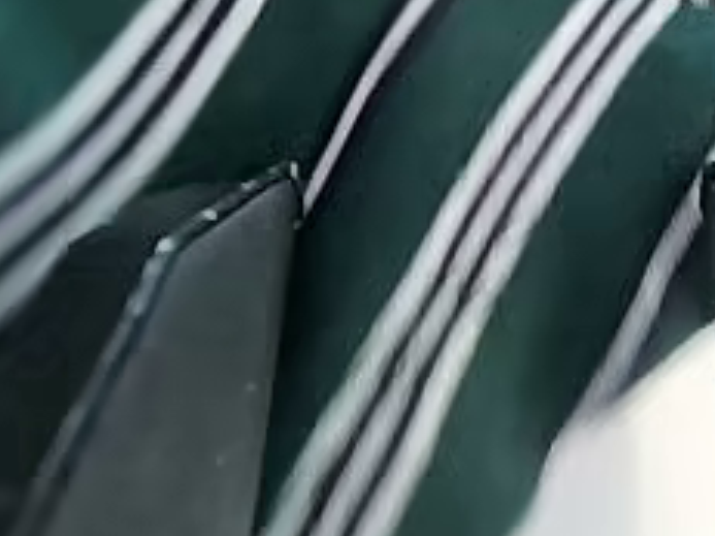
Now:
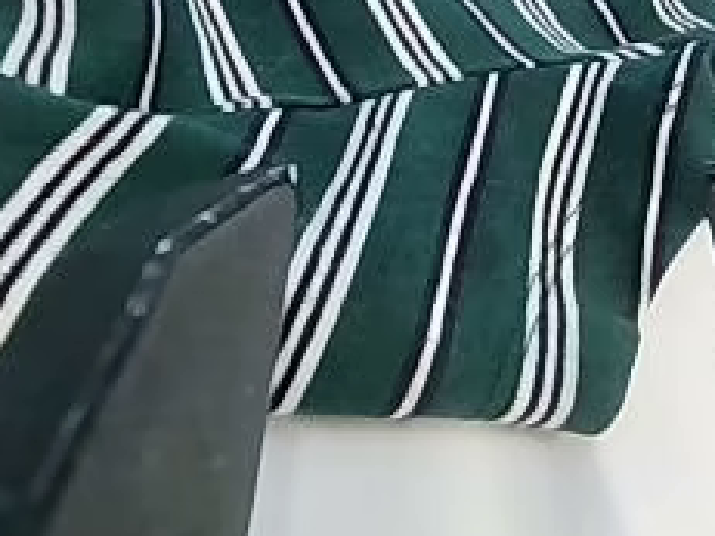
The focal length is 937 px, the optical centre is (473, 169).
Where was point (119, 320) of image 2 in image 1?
on the gripper
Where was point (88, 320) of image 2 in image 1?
on the gripper
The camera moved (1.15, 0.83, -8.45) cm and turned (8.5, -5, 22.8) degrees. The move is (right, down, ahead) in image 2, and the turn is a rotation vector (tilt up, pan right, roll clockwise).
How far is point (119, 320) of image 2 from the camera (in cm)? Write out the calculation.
Same point in image 1: it moves with the camera, so can't triangulate
Estimated depth ≈ 6.6 cm
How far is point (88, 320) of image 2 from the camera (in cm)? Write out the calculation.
Same point in image 1: it moves with the camera, so can't triangulate
Estimated depth ≈ 6.6 cm
